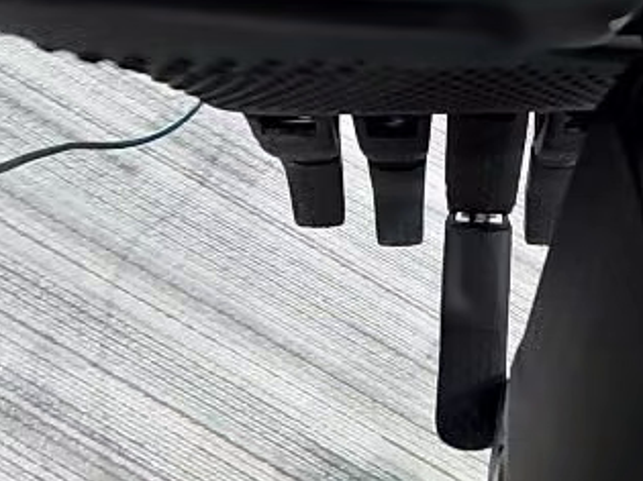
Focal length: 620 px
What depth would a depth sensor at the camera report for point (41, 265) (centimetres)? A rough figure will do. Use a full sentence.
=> The image puts point (41, 265) at a depth of 65 centimetres.
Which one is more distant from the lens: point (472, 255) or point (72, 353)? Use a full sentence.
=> Of point (472, 255) and point (72, 353), the more distant from the viewpoint is point (72, 353).
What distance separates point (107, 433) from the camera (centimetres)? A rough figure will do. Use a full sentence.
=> In this image, the depth of point (107, 433) is roughly 63 centimetres.
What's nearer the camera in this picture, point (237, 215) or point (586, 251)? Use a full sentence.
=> In this photo, of point (237, 215) and point (586, 251), the one closer to the camera is point (586, 251).
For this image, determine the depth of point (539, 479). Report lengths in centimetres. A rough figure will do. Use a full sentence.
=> From the viewpoint of this photo, point (539, 479) is 9 centimetres away.
